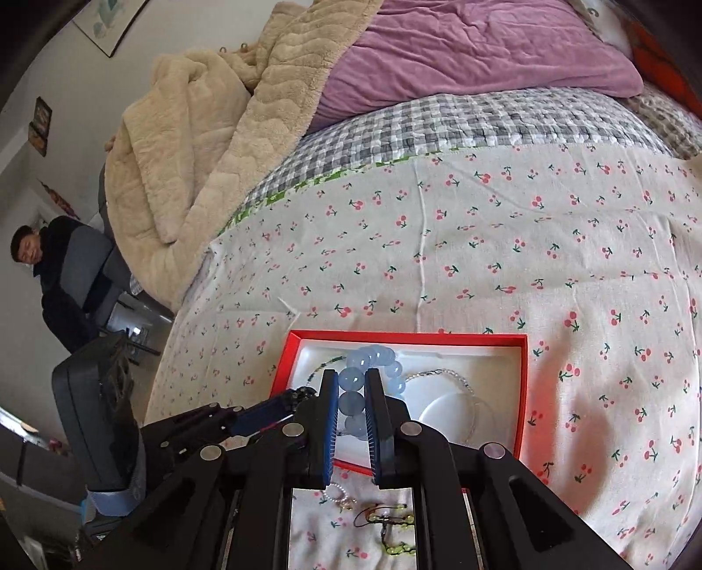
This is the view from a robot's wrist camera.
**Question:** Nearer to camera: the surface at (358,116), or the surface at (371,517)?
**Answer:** the surface at (371,517)

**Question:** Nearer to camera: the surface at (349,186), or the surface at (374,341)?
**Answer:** the surface at (374,341)

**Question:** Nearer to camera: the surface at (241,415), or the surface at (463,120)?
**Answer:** the surface at (241,415)

